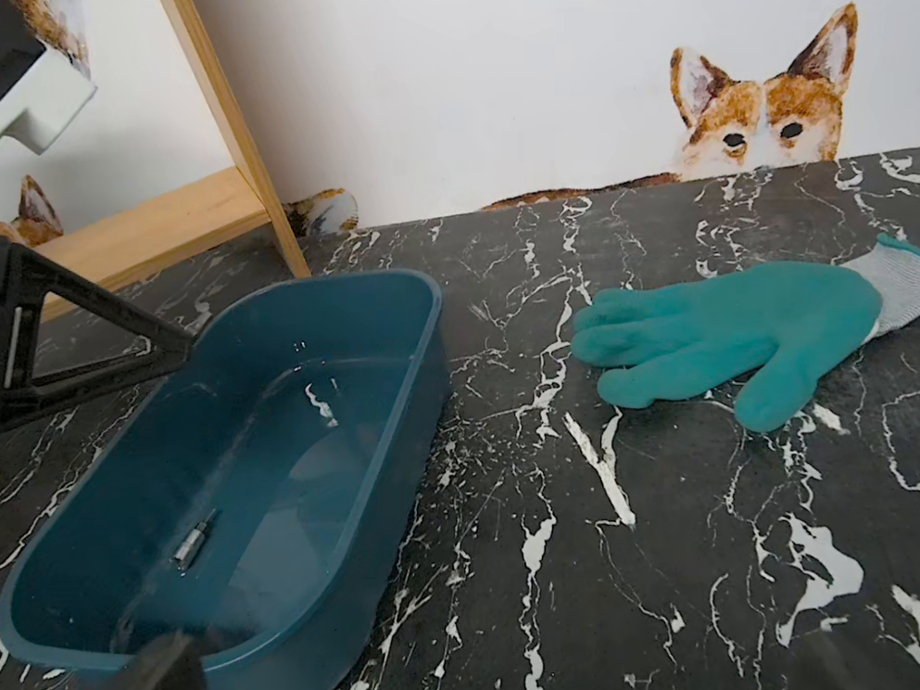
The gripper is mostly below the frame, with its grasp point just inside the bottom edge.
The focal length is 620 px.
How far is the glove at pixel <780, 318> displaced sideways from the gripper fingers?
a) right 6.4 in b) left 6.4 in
a
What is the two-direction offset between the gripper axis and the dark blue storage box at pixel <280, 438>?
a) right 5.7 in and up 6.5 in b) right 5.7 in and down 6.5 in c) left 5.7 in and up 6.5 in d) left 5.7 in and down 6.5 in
d
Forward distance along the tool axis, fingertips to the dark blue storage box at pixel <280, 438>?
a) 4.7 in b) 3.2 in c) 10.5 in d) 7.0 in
c
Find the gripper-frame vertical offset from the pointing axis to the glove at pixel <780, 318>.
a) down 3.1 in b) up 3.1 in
a
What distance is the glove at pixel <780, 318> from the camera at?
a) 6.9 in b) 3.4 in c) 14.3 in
c
